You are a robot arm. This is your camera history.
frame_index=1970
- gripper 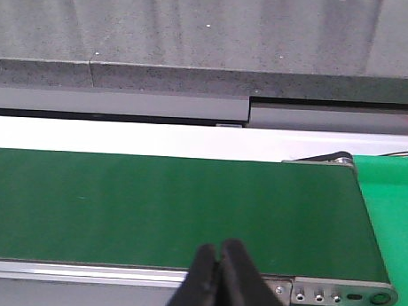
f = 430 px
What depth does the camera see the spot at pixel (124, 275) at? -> The image puts the spot at pixel (124, 275) at a depth of 36.7cm.
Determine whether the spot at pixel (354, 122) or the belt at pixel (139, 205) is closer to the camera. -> Looking at the spot at pixel (354, 122) and the belt at pixel (139, 205), what sits nearer the lens is the belt at pixel (139, 205).
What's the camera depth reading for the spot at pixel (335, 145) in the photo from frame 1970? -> The spot at pixel (335, 145) in the photo from frame 1970 is at a depth of 60.5cm.
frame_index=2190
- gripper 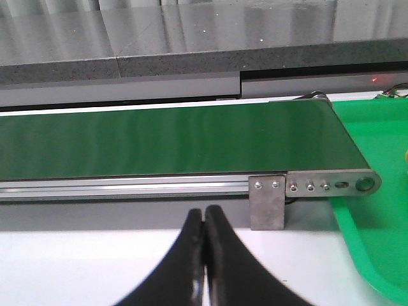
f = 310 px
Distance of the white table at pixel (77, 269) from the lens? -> Along the camera's viewing axis, the white table at pixel (77, 269) is 31.2cm out.
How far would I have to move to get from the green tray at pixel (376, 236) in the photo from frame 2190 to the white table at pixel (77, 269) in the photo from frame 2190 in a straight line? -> The straight-line distance between the green tray at pixel (376, 236) in the photo from frame 2190 and the white table at pixel (77, 269) in the photo from frame 2190 is 29.2cm.
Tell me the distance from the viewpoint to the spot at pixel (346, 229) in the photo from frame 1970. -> The spot at pixel (346, 229) in the photo from frame 1970 sits 38.3cm from the camera.
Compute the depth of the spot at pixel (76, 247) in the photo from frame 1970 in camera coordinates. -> Measured from the camera, the spot at pixel (76, 247) in the photo from frame 1970 is 37.8cm away.
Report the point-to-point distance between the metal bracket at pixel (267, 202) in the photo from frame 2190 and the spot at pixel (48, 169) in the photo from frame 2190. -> In the real scene, the metal bracket at pixel (267, 202) in the photo from frame 2190 and the spot at pixel (48, 169) in the photo from frame 2190 are separated by 23.1cm, point to point.
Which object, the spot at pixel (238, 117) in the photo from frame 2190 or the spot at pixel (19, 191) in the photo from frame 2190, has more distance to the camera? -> From the camera's viewpoint, the farther of the spot at pixel (238, 117) in the photo from frame 2190 and the spot at pixel (19, 191) in the photo from frame 2190 is the spot at pixel (238, 117) in the photo from frame 2190.
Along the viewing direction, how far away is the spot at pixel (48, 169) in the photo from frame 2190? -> Seen from the camera, the spot at pixel (48, 169) in the photo from frame 2190 lies at a depth of 33.4cm.
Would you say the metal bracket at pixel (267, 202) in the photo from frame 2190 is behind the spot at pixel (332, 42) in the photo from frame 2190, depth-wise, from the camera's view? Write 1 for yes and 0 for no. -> 0
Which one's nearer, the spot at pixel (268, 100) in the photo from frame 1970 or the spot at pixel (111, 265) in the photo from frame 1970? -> Comparing the spot at pixel (268, 100) in the photo from frame 1970 and the spot at pixel (111, 265) in the photo from frame 1970, the smaller distance from the camera belongs to the spot at pixel (111, 265) in the photo from frame 1970.
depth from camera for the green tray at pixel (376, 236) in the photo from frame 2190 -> Seen from the camera, the green tray at pixel (376, 236) in the photo from frame 2190 lies at a depth of 29.9cm.
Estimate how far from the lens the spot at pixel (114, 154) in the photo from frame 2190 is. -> The range from the camera to the spot at pixel (114, 154) in the photo from frame 2190 is 34.6cm.
